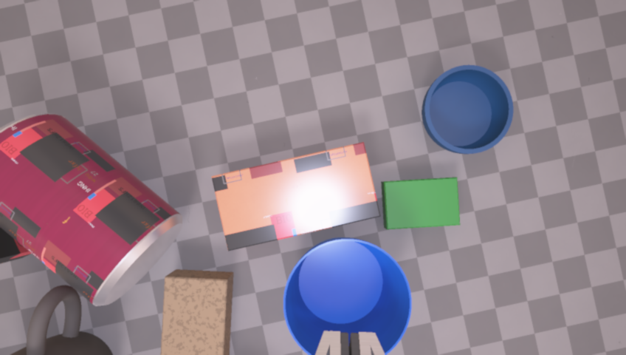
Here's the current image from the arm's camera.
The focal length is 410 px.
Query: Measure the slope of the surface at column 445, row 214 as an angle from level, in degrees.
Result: 0°
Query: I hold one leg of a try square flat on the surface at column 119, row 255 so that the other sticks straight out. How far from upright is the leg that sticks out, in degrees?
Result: 12°
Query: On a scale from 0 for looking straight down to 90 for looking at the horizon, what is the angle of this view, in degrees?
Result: 1°
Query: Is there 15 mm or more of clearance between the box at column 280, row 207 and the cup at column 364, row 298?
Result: nope
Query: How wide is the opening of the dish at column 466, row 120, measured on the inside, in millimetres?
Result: 55 mm
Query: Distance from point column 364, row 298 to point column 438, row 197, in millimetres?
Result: 91 mm
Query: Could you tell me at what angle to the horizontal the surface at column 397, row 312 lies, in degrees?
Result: 84°
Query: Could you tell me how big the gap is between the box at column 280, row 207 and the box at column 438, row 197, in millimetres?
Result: 6 mm
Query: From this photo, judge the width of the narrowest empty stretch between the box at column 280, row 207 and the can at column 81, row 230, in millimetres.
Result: 25 mm
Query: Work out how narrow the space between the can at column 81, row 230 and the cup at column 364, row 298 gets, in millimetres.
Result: 79 mm
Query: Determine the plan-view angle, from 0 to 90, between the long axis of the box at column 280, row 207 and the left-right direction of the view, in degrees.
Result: 13°
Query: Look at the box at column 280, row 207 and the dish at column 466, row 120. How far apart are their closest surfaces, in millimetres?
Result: 46 mm
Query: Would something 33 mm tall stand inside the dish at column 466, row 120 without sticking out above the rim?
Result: nope
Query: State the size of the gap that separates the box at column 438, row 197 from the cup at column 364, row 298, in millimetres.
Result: 17 mm
